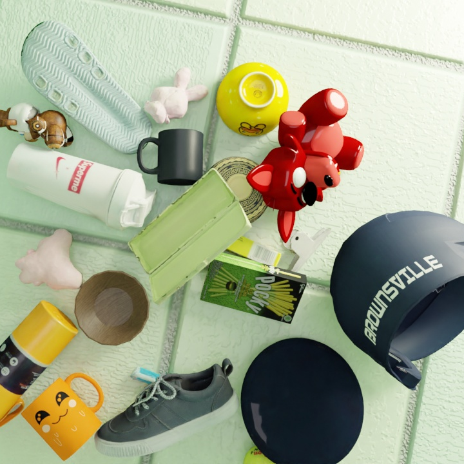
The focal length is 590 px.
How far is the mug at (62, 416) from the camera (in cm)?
90.2
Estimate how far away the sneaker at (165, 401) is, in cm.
88.6
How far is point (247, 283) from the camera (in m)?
0.907
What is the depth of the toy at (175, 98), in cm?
94.7
